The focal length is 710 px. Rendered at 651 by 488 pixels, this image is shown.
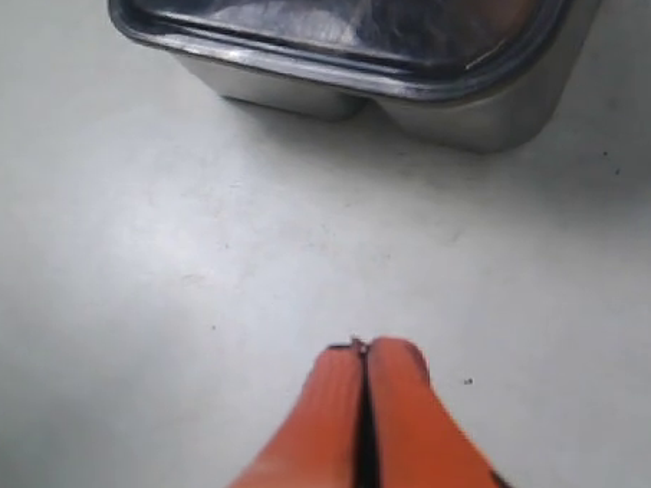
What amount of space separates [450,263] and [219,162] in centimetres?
14.2

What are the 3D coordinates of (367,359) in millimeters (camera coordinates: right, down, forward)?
(6, 17, 108)

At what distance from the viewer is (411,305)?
0.28m

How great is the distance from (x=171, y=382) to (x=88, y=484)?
2.08 inches

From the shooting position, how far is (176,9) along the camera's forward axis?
0.31 m

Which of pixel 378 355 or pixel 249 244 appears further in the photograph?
pixel 249 244

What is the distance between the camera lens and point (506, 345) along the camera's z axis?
0.848 feet

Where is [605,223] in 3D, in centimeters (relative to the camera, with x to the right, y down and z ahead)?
(10.6, -0.8, 26.2)

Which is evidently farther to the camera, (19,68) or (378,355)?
(19,68)

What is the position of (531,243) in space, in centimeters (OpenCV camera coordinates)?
(8.0, 0.0, 27.2)

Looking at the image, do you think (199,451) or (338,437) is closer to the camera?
(338,437)

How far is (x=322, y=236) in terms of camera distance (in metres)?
0.32

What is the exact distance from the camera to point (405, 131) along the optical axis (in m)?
0.31

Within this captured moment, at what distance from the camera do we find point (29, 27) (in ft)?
1.66

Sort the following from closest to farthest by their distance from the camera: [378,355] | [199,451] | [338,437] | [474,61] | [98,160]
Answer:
1. [338,437]
2. [378,355]
3. [474,61]
4. [199,451]
5. [98,160]

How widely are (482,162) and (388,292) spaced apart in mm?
68

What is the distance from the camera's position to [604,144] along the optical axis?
27.6 cm

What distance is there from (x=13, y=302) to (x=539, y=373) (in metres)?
0.28

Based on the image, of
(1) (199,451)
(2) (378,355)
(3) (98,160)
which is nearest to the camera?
(2) (378,355)

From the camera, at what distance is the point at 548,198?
277 mm

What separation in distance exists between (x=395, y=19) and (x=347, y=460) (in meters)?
0.20

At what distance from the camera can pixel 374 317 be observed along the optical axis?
288 millimetres

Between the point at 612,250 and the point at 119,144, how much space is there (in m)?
0.27
